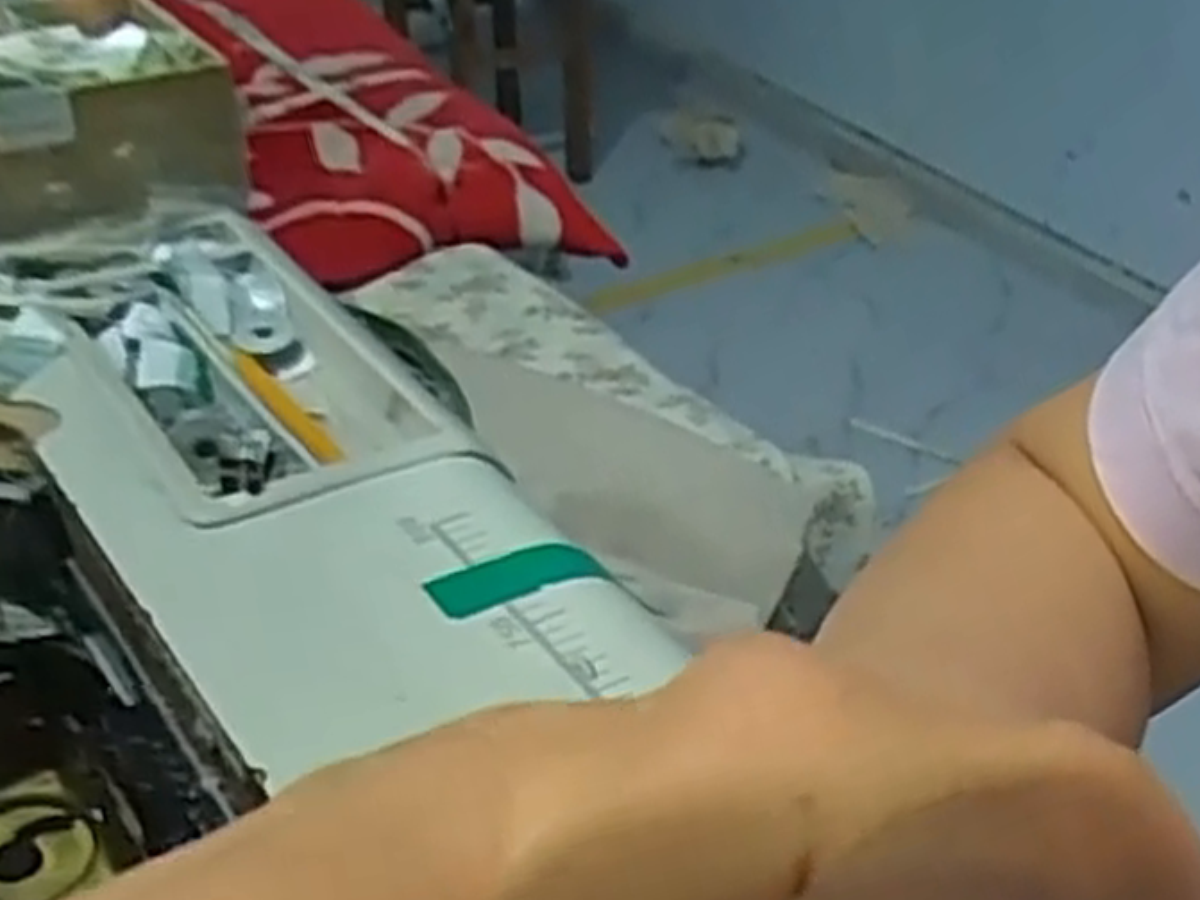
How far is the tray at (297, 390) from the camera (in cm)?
42.9
